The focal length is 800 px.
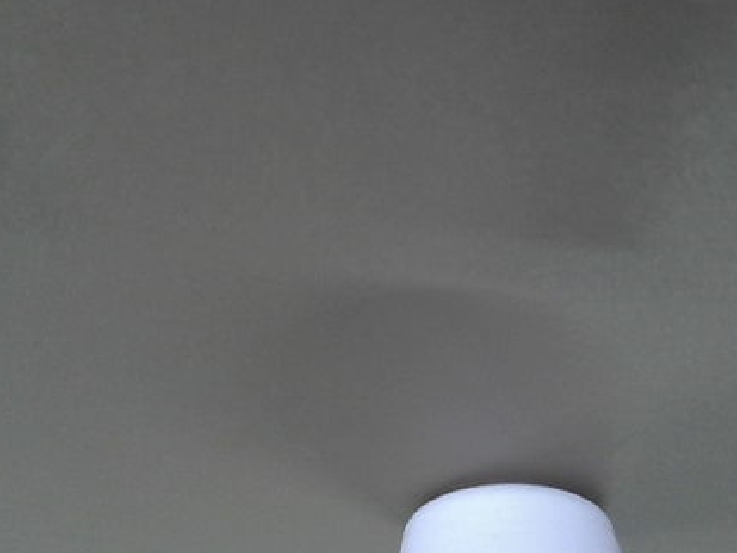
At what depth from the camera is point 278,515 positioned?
0.223m

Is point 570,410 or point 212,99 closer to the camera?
point 212,99

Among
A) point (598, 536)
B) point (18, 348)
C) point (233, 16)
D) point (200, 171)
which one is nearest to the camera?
point (233, 16)

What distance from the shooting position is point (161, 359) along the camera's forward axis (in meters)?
0.164

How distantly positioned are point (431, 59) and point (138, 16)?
0.038 m

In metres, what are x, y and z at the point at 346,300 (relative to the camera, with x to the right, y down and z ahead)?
(-0.004, 0.004, 0.147)

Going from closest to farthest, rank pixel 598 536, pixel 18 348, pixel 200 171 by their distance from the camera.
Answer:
1. pixel 200 171
2. pixel 18 348
3. pixel 598 536

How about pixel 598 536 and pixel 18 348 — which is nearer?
pixel 18 348

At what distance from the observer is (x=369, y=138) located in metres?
0.118

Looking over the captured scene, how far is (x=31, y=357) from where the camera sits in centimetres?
16.5

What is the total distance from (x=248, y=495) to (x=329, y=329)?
8.0 centimetres

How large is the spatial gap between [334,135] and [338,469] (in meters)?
0.106

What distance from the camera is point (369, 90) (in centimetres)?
11.1

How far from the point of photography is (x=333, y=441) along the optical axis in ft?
0.616

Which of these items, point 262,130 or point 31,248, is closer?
point 262,130

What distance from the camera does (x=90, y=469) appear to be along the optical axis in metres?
0.204

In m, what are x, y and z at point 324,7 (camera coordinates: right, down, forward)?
(-0.005, -0.033, 0.102)

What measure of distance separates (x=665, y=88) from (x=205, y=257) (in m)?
0.078

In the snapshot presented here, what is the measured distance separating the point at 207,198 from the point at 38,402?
0.081 metres

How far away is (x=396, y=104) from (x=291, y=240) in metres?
0.033

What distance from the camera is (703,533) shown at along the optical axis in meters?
0.220

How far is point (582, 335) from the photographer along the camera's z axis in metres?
0.151

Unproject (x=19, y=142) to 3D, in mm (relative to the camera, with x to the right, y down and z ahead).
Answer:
(-51, -20, 122)
